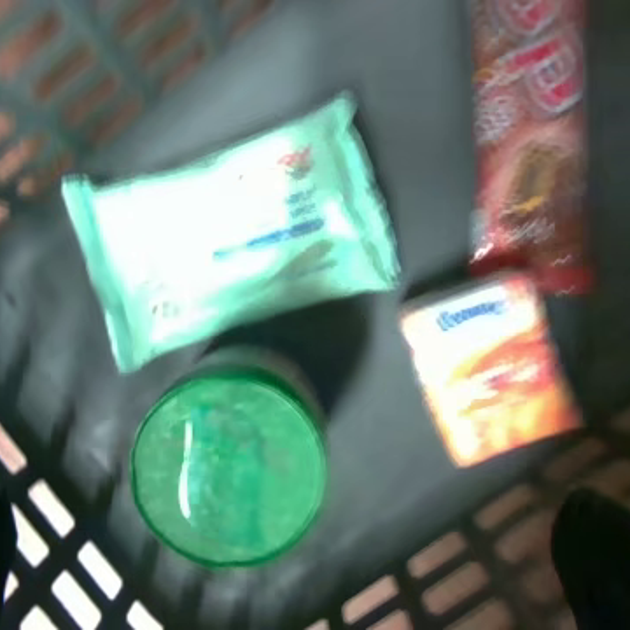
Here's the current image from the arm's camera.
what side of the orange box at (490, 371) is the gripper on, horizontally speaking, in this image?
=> left
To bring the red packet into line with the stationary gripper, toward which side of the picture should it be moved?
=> left
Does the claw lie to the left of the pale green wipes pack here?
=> nope
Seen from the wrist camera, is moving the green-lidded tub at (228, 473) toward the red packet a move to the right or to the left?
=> right
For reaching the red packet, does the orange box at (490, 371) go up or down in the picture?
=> up
